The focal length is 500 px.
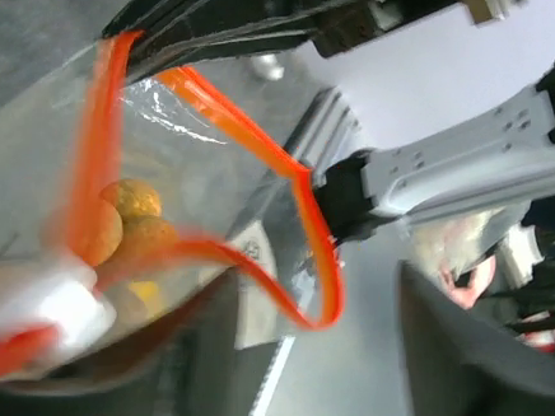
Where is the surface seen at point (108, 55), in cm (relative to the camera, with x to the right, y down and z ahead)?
(-5.0, -4.5, 15.4)

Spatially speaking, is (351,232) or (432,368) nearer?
(432,368)

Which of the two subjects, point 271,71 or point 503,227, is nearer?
point 271,71

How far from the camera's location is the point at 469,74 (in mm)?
751

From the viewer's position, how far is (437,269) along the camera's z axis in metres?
0.958

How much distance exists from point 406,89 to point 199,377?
0.776 meters

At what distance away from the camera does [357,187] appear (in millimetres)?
541

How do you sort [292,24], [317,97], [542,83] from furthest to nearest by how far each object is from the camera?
1. [317,97]
2. [542,83]
3. [292,24]

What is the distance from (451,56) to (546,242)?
3.084ft

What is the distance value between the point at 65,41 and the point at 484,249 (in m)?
0.799

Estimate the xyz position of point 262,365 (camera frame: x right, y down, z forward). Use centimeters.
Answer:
(-1.5, 16.9, 53.5)

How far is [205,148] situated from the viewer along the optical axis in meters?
0.557

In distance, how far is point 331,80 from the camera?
840 mm

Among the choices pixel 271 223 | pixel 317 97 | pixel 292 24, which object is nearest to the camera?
pixel 292 24

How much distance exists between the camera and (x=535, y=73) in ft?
2.347

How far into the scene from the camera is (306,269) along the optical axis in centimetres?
63.7

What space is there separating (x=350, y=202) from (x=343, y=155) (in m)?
0.271

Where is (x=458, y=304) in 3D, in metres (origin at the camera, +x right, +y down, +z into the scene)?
(0.040, 0.021, 0.106)

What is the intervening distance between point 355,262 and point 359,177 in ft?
0.770

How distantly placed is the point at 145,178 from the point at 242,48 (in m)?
0.319

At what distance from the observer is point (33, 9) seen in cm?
43.7

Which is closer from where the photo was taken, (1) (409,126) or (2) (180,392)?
(2) (180,392)

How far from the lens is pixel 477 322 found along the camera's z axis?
0.309 ft
